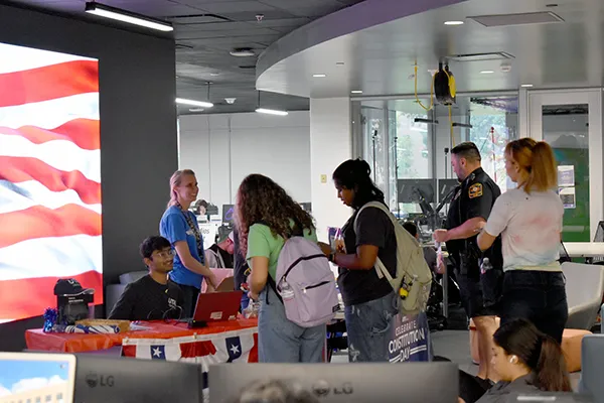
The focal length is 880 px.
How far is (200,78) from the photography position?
1446 centimetres

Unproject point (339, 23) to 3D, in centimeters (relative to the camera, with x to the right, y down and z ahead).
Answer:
(36, -169, 841)

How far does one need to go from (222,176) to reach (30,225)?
14.5 m

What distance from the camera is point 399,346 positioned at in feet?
15.3

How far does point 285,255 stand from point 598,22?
4939 mm

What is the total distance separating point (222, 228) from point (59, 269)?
7.73 meters

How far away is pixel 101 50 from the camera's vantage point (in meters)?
8.50

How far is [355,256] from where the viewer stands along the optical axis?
4508 mm

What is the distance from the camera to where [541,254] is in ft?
14.7

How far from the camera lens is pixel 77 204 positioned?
8.04 meters

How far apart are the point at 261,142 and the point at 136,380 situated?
19963 millimetres

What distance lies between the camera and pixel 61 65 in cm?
795

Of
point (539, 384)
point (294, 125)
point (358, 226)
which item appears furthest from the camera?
point (294, 125)

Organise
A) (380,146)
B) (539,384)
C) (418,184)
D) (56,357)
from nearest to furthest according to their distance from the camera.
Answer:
(56,357) → (539,384) → (418,184) → (380,146)

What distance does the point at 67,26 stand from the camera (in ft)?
26.7

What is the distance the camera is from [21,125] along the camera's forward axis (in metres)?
7.50

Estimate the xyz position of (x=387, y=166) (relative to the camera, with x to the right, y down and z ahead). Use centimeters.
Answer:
(149, -61, 1552)

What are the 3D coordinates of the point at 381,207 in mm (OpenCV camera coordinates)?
(405, 28, 4523)

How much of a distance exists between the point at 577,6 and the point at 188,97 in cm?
1147

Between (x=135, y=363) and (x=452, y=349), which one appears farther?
(x=452, y=349)

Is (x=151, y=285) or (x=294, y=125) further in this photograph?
(x=294, y=125)

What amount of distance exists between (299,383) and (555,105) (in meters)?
12.7

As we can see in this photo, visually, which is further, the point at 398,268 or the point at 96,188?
the point at 96,188
